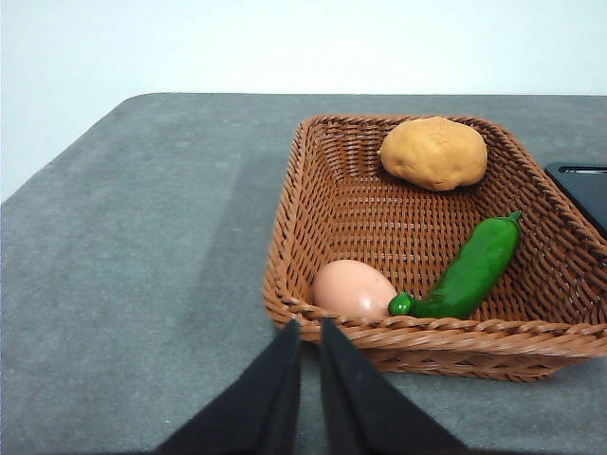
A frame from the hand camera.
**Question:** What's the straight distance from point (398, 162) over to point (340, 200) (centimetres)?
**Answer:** Close to 6.3 centimetres.

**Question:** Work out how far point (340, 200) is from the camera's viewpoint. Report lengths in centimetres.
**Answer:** Point (340, 200) sits about 40.2 centimetres away.

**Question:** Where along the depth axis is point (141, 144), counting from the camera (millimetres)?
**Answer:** Its depth is about 530 millimetres.

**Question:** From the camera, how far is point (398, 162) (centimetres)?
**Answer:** About 38.7 centimetres from the camera.

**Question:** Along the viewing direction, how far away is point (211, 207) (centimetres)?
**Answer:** Close to 40.7 centimetres.

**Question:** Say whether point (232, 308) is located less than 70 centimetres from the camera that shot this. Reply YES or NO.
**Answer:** YES

